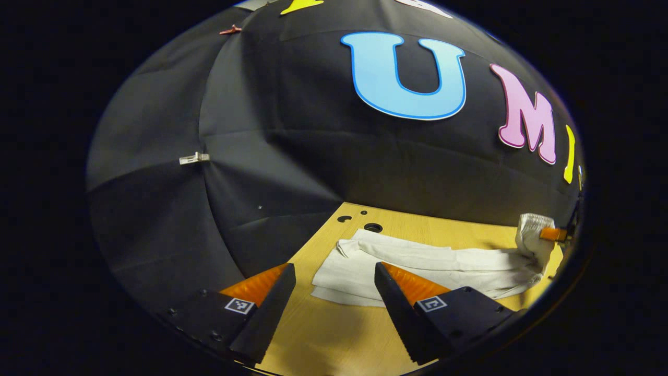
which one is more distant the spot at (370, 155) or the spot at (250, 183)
spot at (250, 183)

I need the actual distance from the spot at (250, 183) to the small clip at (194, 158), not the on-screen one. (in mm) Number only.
229

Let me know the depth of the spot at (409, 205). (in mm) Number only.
509

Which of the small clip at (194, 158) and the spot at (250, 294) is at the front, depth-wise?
spot at (250, 294)

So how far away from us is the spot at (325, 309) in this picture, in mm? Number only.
212

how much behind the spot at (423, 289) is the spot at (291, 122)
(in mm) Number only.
379

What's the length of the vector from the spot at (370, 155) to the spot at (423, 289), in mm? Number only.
415

